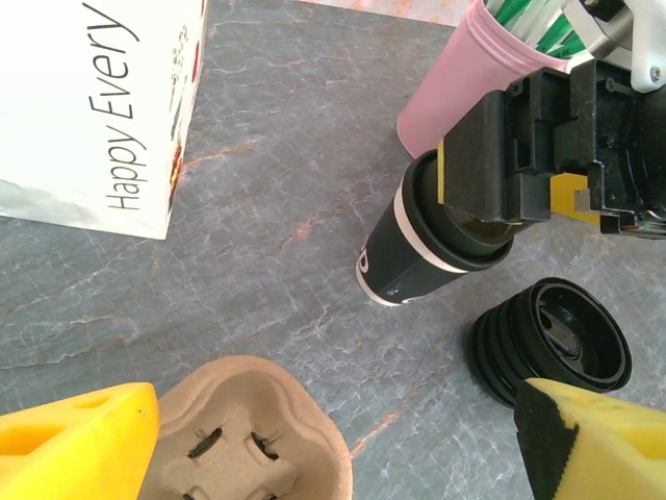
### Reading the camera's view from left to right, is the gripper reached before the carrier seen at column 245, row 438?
no

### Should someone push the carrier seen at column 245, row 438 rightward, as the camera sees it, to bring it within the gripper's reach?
yes

